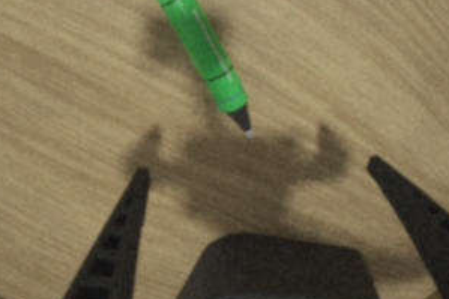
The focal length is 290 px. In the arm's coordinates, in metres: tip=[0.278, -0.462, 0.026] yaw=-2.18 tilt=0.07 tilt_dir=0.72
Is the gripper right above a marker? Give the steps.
Marker: pixel (188, 21)
Where the gripper would land: (249, 105)
Offset right in the picture ≈ -0.036 m
Offset up in the picture ≈ 0.054 m
Picture right, in the arm's axes = (cos(yaw), sin(yaw)) = (cos(-2.18), sin(-2.18)) = (-0.572, -0.820)
Picture up, in the arm's axes = (-sin(yaw), cos(yaw)) = (0.820, -0.572)
Move = offset right * picture right + offset up * picture up = -0.036 * (-0.572, -0.820) + 0.054 * (0.820, -0.572) = (0.065, -0.001) m
New position = tip + move = (0.278, -0.462) + (0.065, -0.001) = (0.343, -0.463) m
Length of the move = sqrt(0.065^2 + (-0.001)^2) = 0.065 m
Lined up (within 0.02 m)? 0.065 >= 0.02, so no
